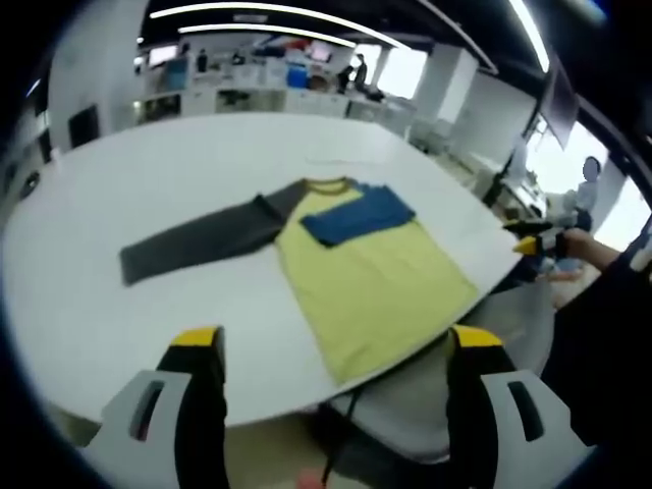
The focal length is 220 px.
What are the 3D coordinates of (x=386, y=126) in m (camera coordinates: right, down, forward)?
(0.669, -1.423, 2.450)

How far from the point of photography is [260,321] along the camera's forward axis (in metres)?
0.267

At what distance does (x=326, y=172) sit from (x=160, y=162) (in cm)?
52.2

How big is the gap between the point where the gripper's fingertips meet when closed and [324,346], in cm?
16.8

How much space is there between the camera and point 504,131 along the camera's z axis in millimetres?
3101

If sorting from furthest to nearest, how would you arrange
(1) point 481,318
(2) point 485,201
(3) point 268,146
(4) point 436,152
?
(4) point 436,152 → (2) point 485,201 → (3) point 268,146 → (1) point 481,318

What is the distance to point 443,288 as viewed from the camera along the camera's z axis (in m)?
0.392

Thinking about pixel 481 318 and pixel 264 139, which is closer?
pixel 481 318

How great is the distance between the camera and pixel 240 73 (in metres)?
1.630

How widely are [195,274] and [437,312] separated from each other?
0.417 meters

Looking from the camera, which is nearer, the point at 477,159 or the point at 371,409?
the point at 371,409

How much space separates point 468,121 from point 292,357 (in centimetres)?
548.6

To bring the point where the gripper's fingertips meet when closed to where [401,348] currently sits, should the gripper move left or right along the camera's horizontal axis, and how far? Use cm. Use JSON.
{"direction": "right", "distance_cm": 10.4}

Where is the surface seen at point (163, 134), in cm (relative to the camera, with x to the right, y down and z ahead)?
(-69.6, -42.2, 60.0)

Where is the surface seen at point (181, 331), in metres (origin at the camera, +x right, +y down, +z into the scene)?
(-0.204, 0.125, 0.217)

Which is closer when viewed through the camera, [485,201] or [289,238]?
[289,238]

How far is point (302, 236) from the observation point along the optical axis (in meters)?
0.396

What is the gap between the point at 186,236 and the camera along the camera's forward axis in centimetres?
32.2

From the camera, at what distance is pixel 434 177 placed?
847mm

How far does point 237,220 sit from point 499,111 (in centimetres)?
532.2

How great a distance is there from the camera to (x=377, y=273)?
38.0cm

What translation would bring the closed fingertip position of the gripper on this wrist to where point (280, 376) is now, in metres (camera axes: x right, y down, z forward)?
(-0.063, 0.119, 0.097)

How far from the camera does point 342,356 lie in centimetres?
25.9

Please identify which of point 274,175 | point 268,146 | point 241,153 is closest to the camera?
point 274,175

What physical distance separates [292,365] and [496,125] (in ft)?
17.440

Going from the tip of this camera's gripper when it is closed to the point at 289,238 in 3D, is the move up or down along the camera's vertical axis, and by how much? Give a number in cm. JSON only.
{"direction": "up", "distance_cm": 5.0}

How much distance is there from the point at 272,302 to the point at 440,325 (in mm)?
286
